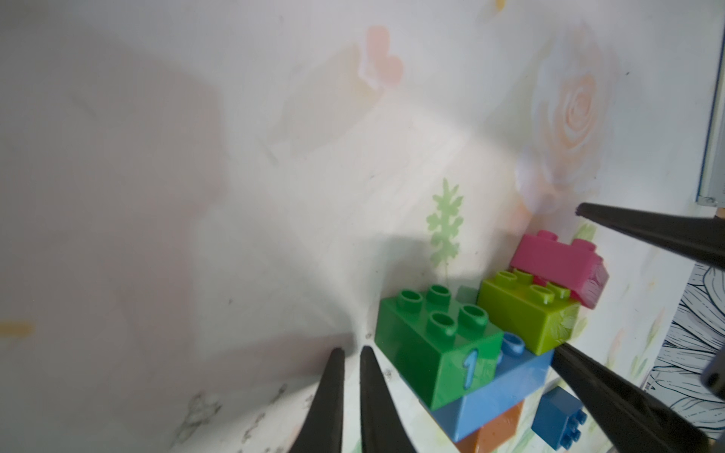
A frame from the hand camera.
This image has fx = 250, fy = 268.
Suppose a robot drags the orange brick at (x=497, y=431) a little to the left. Relative to the image, is that toward the centre or away from the centre? toward the centre
After a quarter turn to the right, which edge would the green brick at (x=534, y=312) be closer to, the bottom or top? bottom
